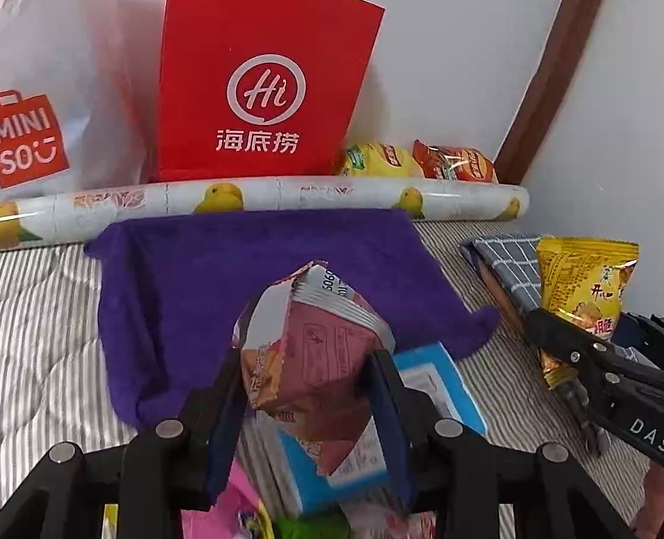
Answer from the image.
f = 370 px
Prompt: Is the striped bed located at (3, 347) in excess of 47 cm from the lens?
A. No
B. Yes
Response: A. No

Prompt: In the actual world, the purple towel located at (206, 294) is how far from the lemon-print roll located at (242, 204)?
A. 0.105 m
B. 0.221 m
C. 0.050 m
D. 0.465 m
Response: A. 0.105 m

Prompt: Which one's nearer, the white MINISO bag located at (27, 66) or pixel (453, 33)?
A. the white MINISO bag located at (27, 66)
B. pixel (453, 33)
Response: A. the white MINISO bag located at (27, 66)

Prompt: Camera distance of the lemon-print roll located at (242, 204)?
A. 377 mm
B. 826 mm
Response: A. 377 mm

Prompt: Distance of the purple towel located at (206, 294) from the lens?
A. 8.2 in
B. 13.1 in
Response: B. 13.1 in

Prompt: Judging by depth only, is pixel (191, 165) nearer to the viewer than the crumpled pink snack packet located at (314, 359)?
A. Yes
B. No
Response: B. No

